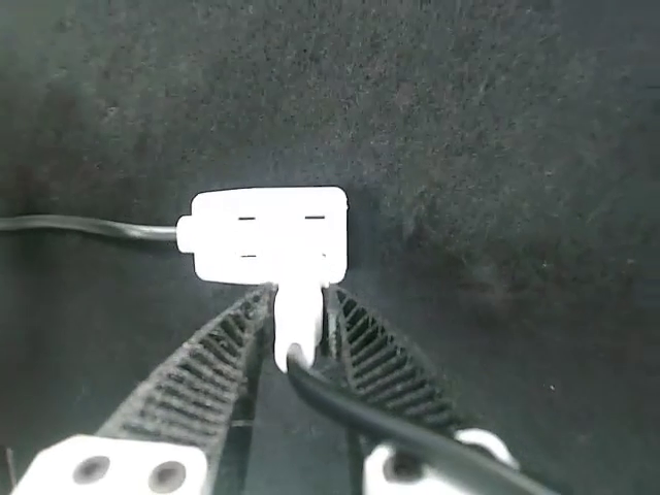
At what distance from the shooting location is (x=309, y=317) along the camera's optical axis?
0.12 m

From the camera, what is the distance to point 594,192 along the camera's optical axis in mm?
154

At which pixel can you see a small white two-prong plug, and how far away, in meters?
(300, 325), 0.124 meters

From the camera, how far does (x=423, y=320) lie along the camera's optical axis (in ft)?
0.54

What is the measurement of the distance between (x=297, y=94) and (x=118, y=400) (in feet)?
0.43

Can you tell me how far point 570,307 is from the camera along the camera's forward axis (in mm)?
159

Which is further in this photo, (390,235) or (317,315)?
(390,235)

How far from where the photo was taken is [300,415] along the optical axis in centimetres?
17.3

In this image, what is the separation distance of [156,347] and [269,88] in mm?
103

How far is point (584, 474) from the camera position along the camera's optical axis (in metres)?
0.17

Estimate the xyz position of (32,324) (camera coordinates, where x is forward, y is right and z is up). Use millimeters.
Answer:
(180, -112, -32)

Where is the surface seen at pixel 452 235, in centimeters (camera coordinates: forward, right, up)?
(16.0, 4.4, 0.2)

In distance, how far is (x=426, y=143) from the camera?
157 millimetres

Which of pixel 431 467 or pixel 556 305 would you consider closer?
pixel 431 467

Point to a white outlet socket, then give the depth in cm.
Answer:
(266, 235), 14.5 cm

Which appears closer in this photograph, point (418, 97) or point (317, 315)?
point (317, 315)

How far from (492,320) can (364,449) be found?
0.317 ft

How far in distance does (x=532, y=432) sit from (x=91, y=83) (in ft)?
0.65

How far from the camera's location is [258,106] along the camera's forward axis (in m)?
0.16

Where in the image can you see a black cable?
[392,418]
